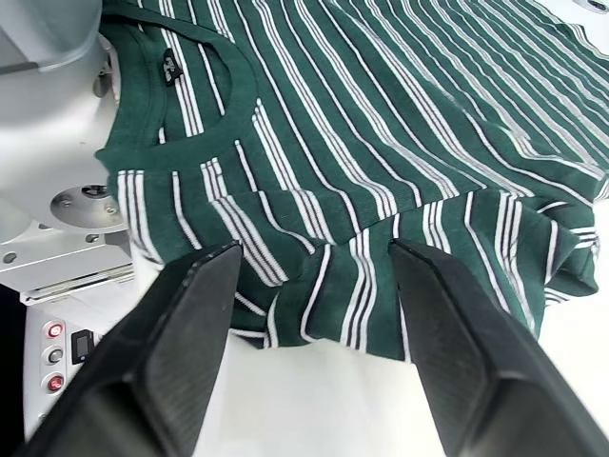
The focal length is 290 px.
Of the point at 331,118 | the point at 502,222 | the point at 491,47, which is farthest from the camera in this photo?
the point at 491,47

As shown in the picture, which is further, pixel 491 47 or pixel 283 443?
pixel 491 47

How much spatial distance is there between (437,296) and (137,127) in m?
0.17

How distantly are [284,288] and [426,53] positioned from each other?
257 millimetres

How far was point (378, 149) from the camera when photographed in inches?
7.26

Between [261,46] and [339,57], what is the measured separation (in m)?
0.06

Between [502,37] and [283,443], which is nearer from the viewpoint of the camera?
[283,443]

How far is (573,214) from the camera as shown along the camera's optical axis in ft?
0.52

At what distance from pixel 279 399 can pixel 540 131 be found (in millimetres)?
261

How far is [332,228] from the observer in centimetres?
14.3

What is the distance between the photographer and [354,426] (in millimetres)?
117

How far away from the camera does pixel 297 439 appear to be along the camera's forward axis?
11.4cm

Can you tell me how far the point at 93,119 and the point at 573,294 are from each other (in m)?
0.27

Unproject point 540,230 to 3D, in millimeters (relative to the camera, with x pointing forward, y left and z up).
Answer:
(142, -116, 6)

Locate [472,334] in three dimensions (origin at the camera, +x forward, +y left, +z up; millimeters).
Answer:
(56, -32, -18)

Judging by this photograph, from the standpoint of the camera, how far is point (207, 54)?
0.670ft

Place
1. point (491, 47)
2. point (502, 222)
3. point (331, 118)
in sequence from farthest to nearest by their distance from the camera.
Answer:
point (491, 47) > point (331, 118) > point (502, 222)

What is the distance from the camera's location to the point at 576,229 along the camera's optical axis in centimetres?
15.1

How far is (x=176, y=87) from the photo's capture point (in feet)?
0.60

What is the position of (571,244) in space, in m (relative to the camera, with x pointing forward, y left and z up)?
(0.139, -0.128, -0.001)

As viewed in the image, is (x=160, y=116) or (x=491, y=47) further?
(x=491, y=47)

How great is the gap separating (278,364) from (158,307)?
0.07m

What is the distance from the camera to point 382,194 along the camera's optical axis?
0.517 feet
